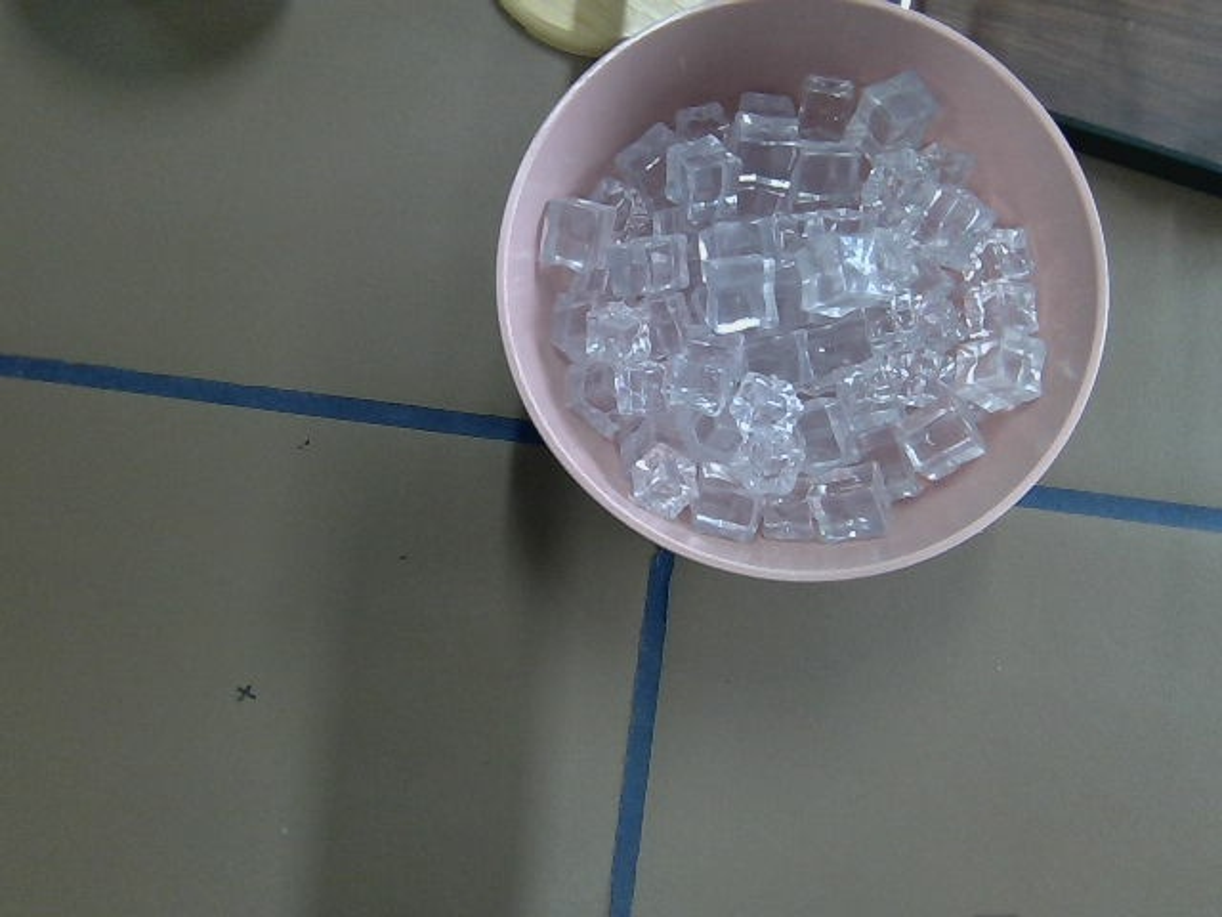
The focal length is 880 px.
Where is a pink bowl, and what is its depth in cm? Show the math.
Location: (718, 52)
Edges: (499, 290), (1106, 290)
Apparent span = 1106 - 499 = 607 px
Physical span ≈ 20.5 cm
Depth = focal length · physical span / apparent span = 880 · 20.5 / 607 = 29.7 cm
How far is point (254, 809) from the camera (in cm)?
36.4
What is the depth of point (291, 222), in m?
0.39
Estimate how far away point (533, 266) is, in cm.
30.3
